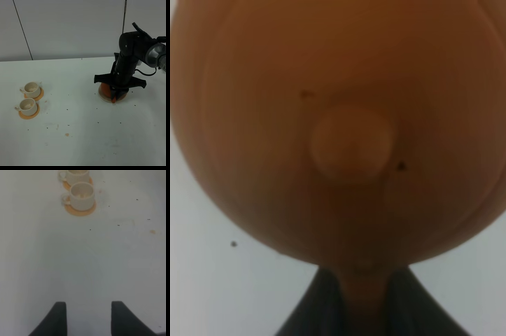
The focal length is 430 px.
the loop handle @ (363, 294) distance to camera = 10.1cm
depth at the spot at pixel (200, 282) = 18.8cm
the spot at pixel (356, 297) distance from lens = 10.1cm
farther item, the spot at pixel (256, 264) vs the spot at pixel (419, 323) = The spot at pixel (256, 264)
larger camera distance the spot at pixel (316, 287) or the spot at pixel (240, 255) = The spot at pixel (240, 255)
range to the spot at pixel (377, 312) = 10.2cm
